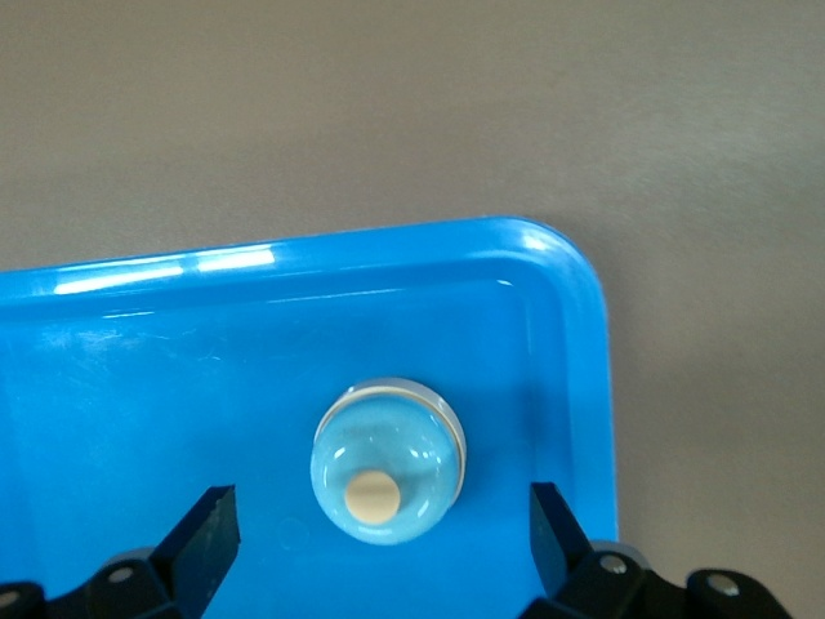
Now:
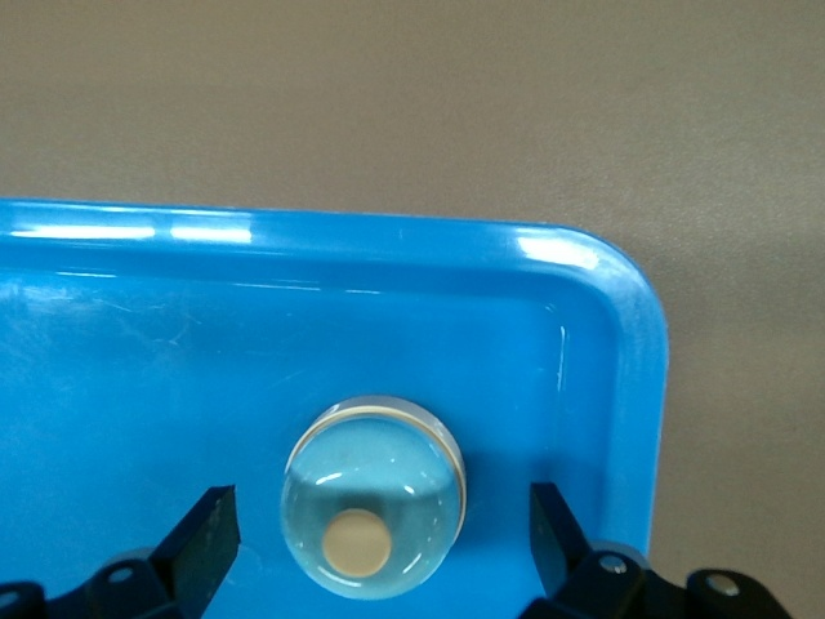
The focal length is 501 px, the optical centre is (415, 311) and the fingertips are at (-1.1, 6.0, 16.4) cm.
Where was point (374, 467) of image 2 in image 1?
[382, 436]
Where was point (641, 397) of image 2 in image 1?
[588, 347]
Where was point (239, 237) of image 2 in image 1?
[245, 267]
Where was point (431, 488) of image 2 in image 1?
[430, 448]
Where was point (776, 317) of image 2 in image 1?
[710, 260]
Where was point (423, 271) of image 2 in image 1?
[399, 270]
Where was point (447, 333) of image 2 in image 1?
[431, 317]
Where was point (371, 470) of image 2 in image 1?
[380, 439]
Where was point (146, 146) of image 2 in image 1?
[158, 201]
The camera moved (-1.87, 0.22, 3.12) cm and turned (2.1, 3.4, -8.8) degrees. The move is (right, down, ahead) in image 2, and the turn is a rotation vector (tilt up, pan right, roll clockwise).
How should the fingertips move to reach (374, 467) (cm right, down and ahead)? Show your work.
Match in image 1: (382, 436)
Lens distortion: small
Corrected for the turn = (382, 436) rotated by (-2.1, -3.4, 8.8) degrees = (331, 448)
Parallax in x = 331 - 374 = -43 px
Pixels from centre = 331 - 415 = -84 px
Depth = (focal length × move right - pixels from centre × move ahead) / parallax = (501 × (-1.87) - (-84) × 3.12) / (-43) = (-936.87 - (-262.08)) / (-43) = -674.79 / (-43) = 15.7 cm
Right of the camera = (x - centre x) × depth / focal length = (374 - 415) × 15.7 / 501 = -1.3 cm
Down from the camera = (y - centre y) × depth / focal length = (467 - 311) × 15.7 / 501 = 4.9 cm
Offset = (right, down, depth) - fingertips = (-1.3, 4.9, 15.7) - (-1.1, 6.0, 16.4) = (-0.2, -1.1, -0.7) cm
Would closing now pinch that exact spot? maybe
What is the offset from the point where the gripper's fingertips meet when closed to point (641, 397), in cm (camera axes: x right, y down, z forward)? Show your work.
Match in image 1: (588, 347)
Lens distortion: small
Corrected for the turn = (588, 347) rotated by (-2.1, -3.4, 8.8) degrees = (547, 388)
Parallax in x = 547 - 641 = -94 px
Pixels from centre = 547 - 415 = 132 px
Depth = (focal length × move right - pixels from centre × move ahead) / parallax = (501 × (-1.87) - 132 × 3.12) / (-94) = (-936.87 - 411.84) / (-94) = -1348.71 / (-94) = 14.3 cm
Right of the camera = (x - centre x) × depth / focal length = (641 - 415) × 14.3 / 501 = 6.5 cm
Down from the camera = (y - centre y) × depth / focal length = (397 - 311) × 14.3 / 501 = 2.5 cm
Offset = (right, down, depth) - fingertips = (6.5, 2.5, 14.3) - (-1.1, 6.0, 16.4) = (7.6, -3.5, -2.1) cm
Would closing now pinch that exact spot? no
